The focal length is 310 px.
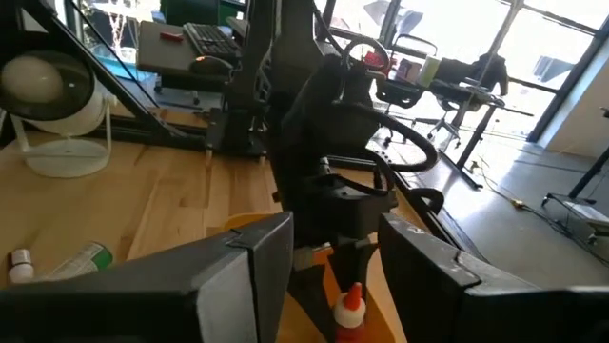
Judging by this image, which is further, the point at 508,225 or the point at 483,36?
the point at 483,36

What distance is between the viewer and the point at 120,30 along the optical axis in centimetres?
280.6

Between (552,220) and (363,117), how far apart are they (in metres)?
3.24

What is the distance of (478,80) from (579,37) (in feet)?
6.94

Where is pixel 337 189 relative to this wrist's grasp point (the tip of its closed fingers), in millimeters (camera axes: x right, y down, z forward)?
(13, -3, 163)

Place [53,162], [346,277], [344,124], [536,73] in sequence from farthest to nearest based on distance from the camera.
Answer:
[536,73], [53,162], [346,277], [344,124]

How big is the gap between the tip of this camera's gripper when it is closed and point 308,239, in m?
0.18

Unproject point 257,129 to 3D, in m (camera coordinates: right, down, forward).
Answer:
(-0.112, -0.088, 0.648)

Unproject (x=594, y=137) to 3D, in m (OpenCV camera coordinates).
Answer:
(3.834, -0.456, 4.154)

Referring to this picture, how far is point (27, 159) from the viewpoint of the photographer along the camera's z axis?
0.46 m

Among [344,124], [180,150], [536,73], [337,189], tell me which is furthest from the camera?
[536,73]

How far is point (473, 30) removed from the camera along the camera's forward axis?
133.41 inches

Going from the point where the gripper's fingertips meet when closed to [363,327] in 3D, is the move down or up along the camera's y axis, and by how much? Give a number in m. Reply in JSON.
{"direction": "down", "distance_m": 0.125}

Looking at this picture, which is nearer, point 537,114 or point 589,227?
point 589,227

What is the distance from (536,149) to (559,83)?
0.89m

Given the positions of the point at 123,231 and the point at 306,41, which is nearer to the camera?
the point at 306,41

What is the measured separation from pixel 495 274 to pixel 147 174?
1.790 feet

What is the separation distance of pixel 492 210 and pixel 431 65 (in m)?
1.31

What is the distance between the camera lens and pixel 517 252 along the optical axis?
2.13 meters

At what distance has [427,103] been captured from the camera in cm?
376.1

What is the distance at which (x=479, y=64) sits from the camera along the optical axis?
2880 millimetres

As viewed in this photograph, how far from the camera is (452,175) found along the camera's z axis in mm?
3006

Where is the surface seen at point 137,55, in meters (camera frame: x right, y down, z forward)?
(-0.468, -0.311, 0.827)

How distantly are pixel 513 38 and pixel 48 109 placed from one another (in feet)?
14.23

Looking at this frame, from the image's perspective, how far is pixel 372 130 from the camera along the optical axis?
239mm

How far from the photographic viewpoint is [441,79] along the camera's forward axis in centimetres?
242.6

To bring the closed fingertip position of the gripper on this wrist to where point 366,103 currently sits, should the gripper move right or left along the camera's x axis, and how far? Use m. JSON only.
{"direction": "right", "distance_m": 0.034}
